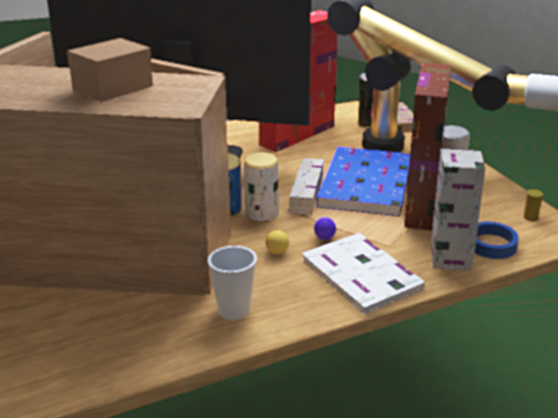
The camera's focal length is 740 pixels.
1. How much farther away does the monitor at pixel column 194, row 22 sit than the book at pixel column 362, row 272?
about 0.26m
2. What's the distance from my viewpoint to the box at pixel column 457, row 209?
about 1.24m
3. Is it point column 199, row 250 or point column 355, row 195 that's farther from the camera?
point column 355, row 195
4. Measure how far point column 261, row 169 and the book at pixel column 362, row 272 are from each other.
about 0.28m
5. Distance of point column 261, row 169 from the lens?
about 1.39m
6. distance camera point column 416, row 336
about 2.31m
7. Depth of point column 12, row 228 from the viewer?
about 1.23m
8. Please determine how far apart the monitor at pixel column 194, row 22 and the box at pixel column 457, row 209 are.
about 0.68m
